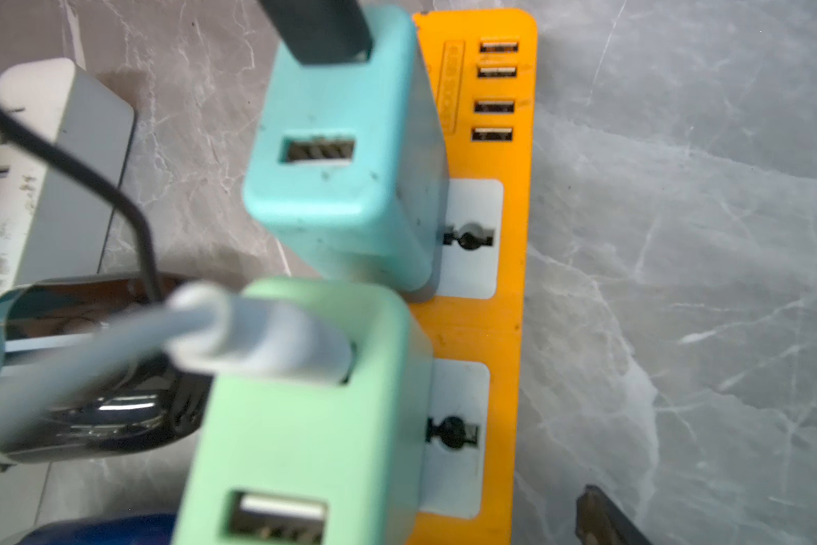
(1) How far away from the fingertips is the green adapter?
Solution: Estimated at 5.8 centimetres.
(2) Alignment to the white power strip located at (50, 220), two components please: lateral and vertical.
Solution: Approximately 15.4 centimetres to the left and 5.5 centimetres up.
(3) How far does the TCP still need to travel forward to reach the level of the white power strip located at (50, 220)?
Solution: 6.9 centimetres along the approach axis.
